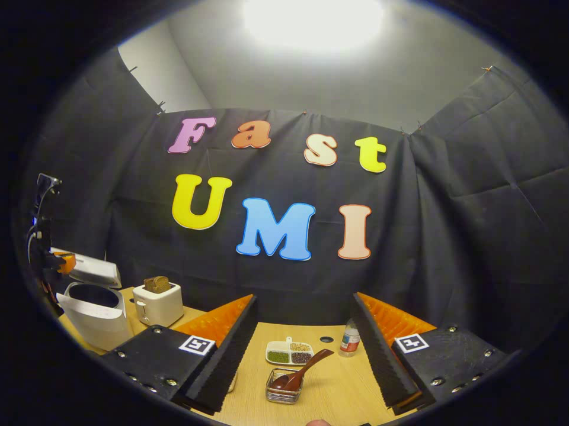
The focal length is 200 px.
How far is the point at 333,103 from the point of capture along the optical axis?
205.2 cm

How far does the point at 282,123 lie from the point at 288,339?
1272 millimetres

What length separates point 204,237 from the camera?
888 mm

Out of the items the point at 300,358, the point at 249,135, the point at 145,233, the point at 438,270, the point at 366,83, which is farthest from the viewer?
the point at 366,83

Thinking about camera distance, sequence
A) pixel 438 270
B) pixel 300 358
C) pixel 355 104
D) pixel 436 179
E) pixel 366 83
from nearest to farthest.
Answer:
pixel 300 358, pixel 438 270, pixel 436 179, pixel 366 83, pixel 355 104

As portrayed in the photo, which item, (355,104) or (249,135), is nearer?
(249,135)

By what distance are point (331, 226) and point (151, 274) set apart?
3.382 ft

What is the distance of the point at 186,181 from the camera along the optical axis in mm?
931

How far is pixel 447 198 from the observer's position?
0.648m

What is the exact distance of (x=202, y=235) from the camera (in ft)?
2.919

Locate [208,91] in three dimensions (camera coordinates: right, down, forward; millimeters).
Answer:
(-1211, -2066, 2136)

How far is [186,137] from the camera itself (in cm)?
97.8

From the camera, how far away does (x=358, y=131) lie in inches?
40.36

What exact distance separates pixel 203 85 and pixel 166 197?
93.96 inches

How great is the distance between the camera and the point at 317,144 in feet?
3.272

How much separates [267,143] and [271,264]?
0.733m

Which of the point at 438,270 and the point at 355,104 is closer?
the point at 438,270

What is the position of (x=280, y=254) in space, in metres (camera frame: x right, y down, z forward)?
(-0.020, 0.221, 0.872)

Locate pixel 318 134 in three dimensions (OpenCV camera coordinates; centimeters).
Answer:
(19.1, -53.0, 102.3)

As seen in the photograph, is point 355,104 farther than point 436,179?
Yes

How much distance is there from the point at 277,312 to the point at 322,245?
441 millimetres

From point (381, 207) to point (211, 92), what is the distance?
9.459 feet

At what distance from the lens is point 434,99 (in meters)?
1.349
